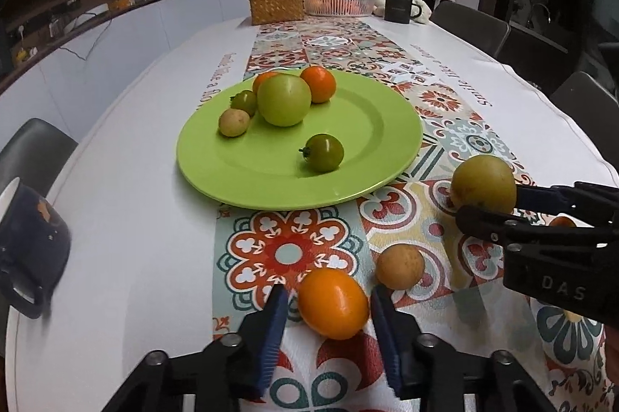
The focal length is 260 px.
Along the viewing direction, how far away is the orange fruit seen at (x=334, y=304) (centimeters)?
11.1cm

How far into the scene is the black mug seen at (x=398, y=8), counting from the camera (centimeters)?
56.8cm

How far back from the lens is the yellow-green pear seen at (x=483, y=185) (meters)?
0.141m

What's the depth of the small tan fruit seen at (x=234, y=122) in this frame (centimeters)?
20.3cm

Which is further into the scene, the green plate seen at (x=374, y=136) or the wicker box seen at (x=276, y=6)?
The wicker box

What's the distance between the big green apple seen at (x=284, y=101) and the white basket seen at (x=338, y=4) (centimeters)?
69.8cm

